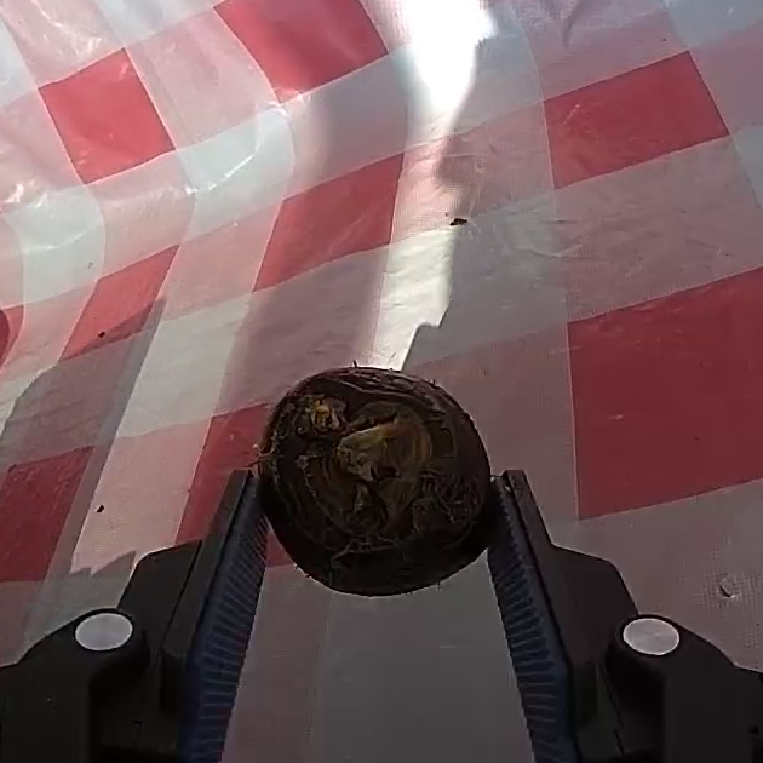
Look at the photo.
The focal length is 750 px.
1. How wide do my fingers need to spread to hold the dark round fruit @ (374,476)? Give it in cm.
Something like 3.5 cm.
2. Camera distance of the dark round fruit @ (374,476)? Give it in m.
It's 0.107 m away.
